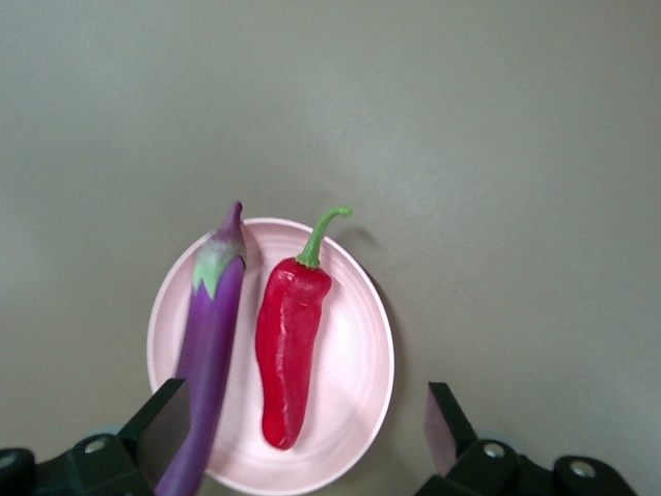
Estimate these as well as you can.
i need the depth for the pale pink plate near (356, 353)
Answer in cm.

28.7

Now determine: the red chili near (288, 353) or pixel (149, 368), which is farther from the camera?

pixel (149, 368)

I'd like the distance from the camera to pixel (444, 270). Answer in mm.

279

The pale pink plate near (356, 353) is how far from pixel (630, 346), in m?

0.171

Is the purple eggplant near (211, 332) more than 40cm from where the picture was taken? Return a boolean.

false

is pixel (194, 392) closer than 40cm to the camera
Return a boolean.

true

